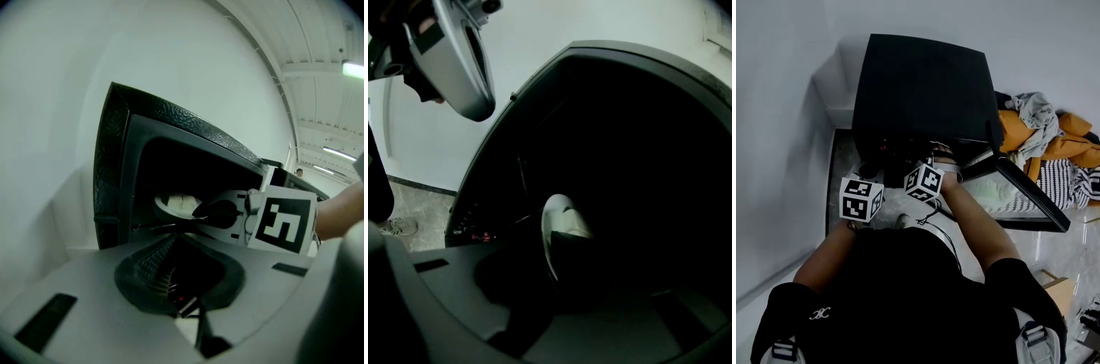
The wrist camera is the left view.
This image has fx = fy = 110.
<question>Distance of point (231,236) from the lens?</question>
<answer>6.1 in</answer>
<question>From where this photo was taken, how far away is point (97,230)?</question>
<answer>3.0 in</answer>
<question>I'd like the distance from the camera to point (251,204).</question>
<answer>5.3 in</answer>
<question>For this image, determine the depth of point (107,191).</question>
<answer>2.9 in</answer>
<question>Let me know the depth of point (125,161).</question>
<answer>2.9 in</answer>
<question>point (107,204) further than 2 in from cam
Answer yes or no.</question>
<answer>Yes</answer>
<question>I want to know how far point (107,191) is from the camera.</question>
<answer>2.9 in</answer>
